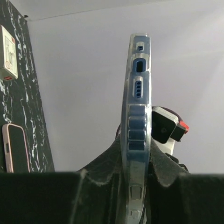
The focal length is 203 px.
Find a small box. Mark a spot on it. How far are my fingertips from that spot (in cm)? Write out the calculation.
Where the fingertips would meet: pixel (135, 137), depth ≈ 14.9 cm
Small box: pixel (2, 44), depth ≈ 43.2 cm
Forward = object depth - fingertip depth = 43.2 - 14.9 = 28.3 cm
Right of the fingertips ≈ -29.2 cm
Down from the fingertips ≈ -16.8 cm
Total distance = √(forward² + right² + down²) = √(28.3² + (-29.2)² + (-16.8)²) = 44.0 cm
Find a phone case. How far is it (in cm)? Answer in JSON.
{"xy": [136, 88], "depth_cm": 8.8}
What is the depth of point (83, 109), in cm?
73.5
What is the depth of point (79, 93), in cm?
73.9
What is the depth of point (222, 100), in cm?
76.9
